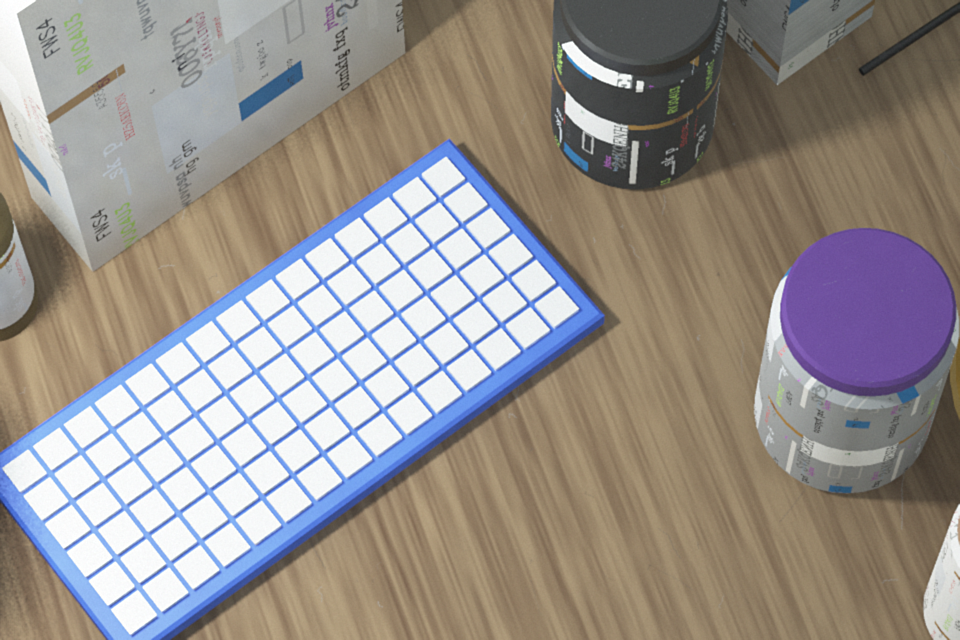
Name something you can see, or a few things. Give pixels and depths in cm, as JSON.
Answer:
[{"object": "keyboard", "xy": [291, 399], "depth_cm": 157.5}]

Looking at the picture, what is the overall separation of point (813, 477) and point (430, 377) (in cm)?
20.0

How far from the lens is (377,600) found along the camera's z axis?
1.549 meters

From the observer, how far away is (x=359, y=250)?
160.9 cm

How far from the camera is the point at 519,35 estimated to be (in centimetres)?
167.8

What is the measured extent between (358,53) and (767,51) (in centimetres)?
21.6

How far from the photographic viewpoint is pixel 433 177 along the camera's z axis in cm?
162.5

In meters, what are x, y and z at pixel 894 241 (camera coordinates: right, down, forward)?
(0.196, -0.037, 1.474)

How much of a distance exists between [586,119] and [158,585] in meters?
0.318

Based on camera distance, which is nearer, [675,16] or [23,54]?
[23,54]

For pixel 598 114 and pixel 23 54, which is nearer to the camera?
pixel 23 54

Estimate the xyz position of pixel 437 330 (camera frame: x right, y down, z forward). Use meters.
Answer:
(-0.022, 0.005, 1.593)

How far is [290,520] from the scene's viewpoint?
1.552 meters

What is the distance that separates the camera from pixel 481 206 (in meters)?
1.618

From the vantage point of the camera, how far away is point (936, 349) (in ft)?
4.762

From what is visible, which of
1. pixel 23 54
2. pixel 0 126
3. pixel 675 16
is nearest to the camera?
pixel 23 54

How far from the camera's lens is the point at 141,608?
5.023ft

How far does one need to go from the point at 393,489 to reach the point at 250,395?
0.087 metres
